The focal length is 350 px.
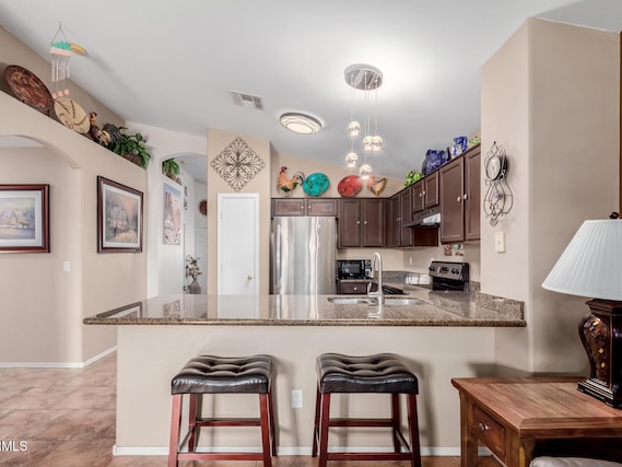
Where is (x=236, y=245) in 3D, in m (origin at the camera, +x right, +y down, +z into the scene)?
(-1.01, 0.16, 4.67)

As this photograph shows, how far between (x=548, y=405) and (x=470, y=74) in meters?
1.93

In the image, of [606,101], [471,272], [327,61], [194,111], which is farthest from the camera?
[194,111]

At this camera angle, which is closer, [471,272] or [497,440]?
[497,440]

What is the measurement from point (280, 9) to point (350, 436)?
8.36ft

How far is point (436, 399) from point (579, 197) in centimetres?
136

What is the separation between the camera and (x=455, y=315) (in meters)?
1.98

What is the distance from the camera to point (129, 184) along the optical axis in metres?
4.63

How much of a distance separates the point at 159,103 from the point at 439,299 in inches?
144

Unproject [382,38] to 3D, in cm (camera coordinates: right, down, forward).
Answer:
(42, -115, 207)

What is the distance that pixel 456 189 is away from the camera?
269cm

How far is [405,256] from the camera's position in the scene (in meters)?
5.16

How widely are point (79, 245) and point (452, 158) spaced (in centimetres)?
379

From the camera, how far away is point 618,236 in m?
1.37

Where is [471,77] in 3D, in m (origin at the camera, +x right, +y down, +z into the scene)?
(1.05, -1.02, 2.32)

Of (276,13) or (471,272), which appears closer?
(276,13)

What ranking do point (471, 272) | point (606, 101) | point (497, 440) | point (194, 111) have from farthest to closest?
point (194, 111) > point (471, 272) > point (606, 101) > point (497, 440)

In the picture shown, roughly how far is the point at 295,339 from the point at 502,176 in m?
1.51

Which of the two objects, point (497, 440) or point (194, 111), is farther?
point (194, 111)

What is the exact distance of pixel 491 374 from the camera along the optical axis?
2084mm

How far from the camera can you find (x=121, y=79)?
11.6 ft

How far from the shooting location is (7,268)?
369 centimetres

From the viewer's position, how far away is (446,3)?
174 centimetres
